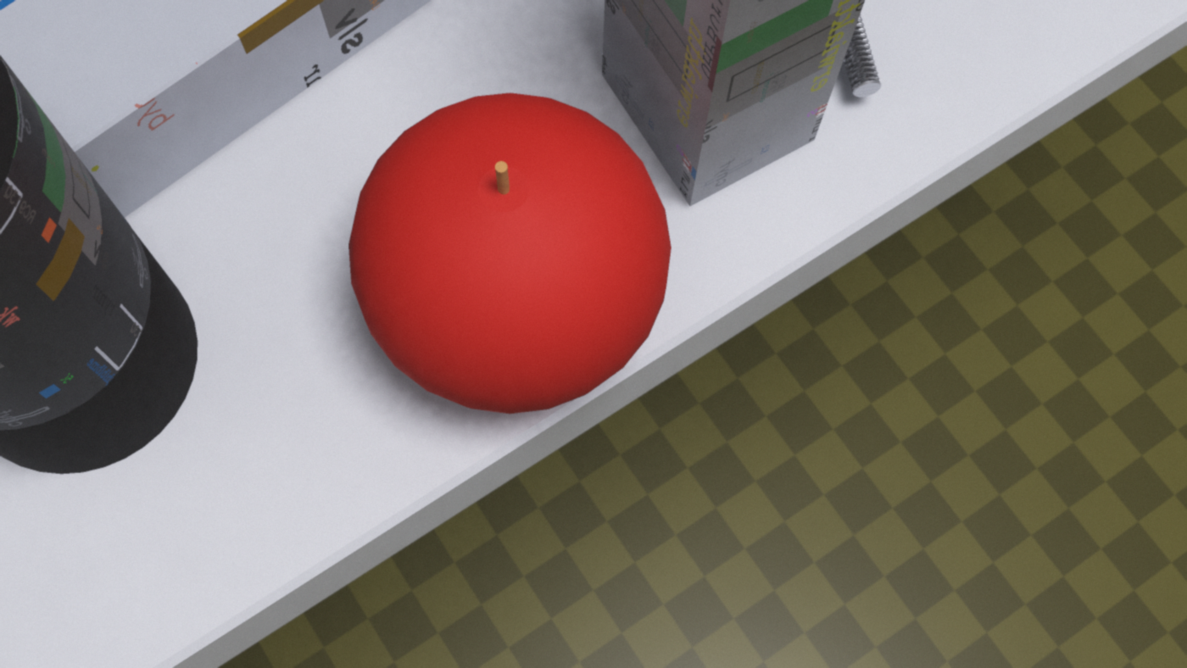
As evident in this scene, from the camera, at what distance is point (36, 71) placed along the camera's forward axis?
0.317 metres

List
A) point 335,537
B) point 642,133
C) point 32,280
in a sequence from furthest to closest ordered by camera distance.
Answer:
point 642,133 → point 335,537 → point 32,280

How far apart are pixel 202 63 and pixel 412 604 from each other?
2.128 feet

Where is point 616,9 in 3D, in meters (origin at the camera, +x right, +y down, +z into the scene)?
(0.006, -0.080, 0.323)

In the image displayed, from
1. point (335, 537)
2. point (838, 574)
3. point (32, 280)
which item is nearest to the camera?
point (32, 280)

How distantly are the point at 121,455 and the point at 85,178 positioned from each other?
3.39 inches

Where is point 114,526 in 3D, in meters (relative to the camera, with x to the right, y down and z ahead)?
(-0.116, 0.047, 0.318)

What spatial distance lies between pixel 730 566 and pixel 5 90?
2.492 ft

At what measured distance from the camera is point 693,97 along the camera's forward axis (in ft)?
0.999

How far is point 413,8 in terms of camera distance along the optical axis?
365 millimetres

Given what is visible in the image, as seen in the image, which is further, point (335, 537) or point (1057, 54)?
point (1057, 54)

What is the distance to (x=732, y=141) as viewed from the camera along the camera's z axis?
32.4 centimetres

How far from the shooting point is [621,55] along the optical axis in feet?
1.107

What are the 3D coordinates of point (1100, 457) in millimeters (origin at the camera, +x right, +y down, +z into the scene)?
(370, 90, 958)

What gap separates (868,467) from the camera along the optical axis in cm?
95.3

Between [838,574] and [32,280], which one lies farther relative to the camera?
[838,574]

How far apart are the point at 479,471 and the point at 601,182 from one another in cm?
8.6

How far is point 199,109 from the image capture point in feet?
1.089

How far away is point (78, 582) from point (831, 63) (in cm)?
21.9

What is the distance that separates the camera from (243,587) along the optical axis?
12.34 inches

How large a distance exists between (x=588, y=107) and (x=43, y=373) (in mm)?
160

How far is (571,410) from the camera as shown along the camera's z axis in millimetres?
331
